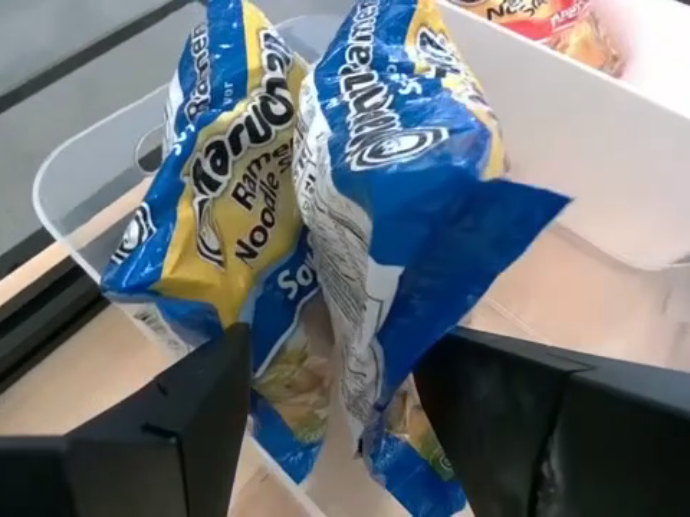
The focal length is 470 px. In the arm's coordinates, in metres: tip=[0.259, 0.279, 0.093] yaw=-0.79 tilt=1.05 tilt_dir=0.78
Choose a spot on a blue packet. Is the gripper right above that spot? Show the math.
Blue packet: at (397, 214)
Where the gripper would land: (329, 344)
Error right in the picture ~ 0.006 m
Error up in the picture ~ -0.005 m (measured parallel to the ground, though from here the point appears above the landing spot)
Picture right, in the arm's axes = (cos(yaw), sin(yaw)) = (cos(-0.79), sin(-0.79)) = (0.704, -0.710)
Picture up, in the arm's axes = (-sin(yaw), cos(yaw)) = (0.710, 0.704)
Move = error right * picture right + error up * picture up = 0.006 * (0.704, -0.710) + (-0.005) * (0.710, 0.704) = (0.001, -0.008) m
Target = tip + move = (0.259, 0.279) + (0.001, -0.008) = (0.260, 0.271) m
Length of the move = sqrt(0.001**2 + (-0.008)**2) = 0.008 m
Lined up (within 0.02 m)? 0.008 < 0.02, so yes
